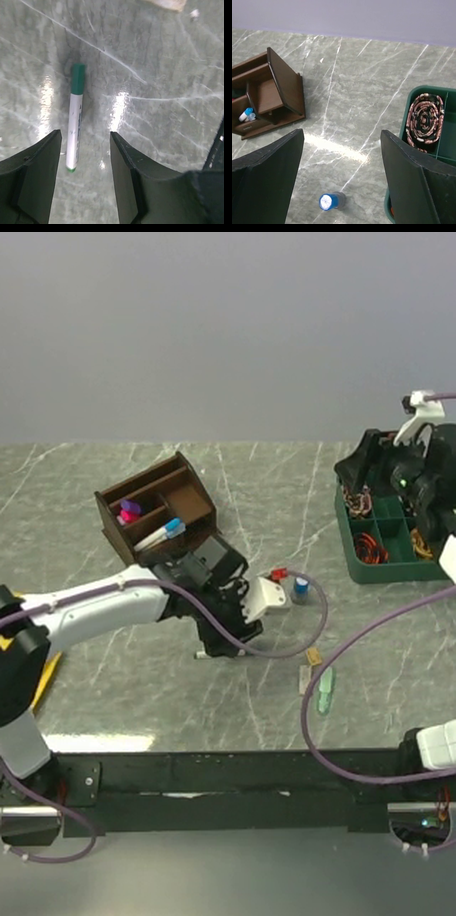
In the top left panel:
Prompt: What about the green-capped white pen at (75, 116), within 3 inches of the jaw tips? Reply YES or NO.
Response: YES

